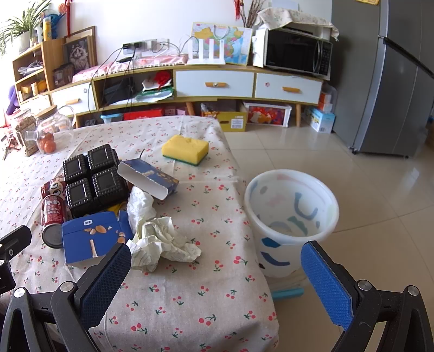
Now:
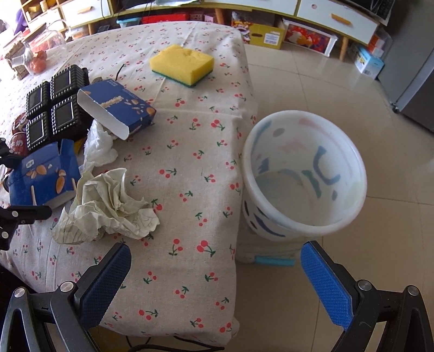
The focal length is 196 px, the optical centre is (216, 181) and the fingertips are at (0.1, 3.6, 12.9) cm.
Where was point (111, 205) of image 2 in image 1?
[166, 238]
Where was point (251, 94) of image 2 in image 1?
[238, 167]
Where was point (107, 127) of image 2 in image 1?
[147, 192]
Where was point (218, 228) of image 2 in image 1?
[244, 247]
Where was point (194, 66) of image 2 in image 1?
[198, 149]
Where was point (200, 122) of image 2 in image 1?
[210, 187]
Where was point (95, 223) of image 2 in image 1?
[158, 249]
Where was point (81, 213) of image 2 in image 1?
[145, 243]
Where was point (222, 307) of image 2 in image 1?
[264, 300]
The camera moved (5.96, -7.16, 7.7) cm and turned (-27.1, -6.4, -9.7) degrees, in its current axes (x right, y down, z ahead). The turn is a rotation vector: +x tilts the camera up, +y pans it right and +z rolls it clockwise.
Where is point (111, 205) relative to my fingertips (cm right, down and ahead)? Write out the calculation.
In image 1: (166, 238)
Lens distortion: too large to triangulate
Depth: about 16.1 cm
Right of the camera: about -9.7 cm
Down from the camera: about 2.2 cm
Offset = (right, down, depth) - fingertips = (-9.7, 2.2, 16.1) - (0.1, 3.6, 12.9) = (-9.8, -1.4, 3.2) cm
Between the fingers? no
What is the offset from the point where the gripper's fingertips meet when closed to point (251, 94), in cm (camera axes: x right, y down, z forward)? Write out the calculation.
In image 1: (238, 167)
Lens distortion: too large to triangulate
Depth: about 28.9 cm
Right of the camera: about 5.5 cm
Down from the camera: about -13.8 cm
Offset = (right, down, depth) - fingertips = (5.5, -13.8, 28.9) - (0.1, 3.6, 12.9) = (5.4, -17.4, 16.0) cm
Between the fingers? no
